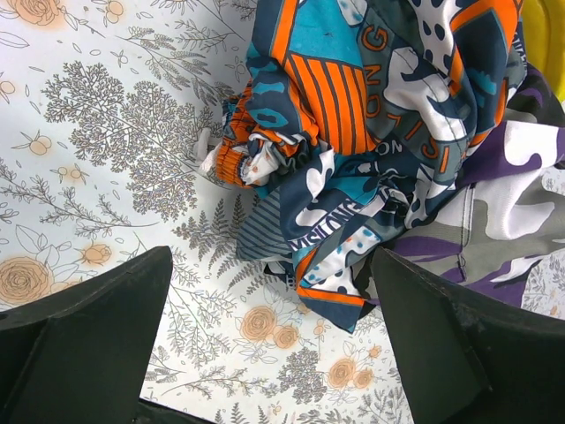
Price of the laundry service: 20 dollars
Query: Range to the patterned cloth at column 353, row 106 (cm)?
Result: Close to 25.8 cm.
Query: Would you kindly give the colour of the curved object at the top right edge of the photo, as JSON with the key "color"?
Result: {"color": "yellow"}
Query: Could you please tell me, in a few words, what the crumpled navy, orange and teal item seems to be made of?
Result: Soft fabric
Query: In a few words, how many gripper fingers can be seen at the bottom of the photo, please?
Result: Two gripper fingers
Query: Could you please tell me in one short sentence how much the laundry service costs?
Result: The laundry service costs 20 dollars.
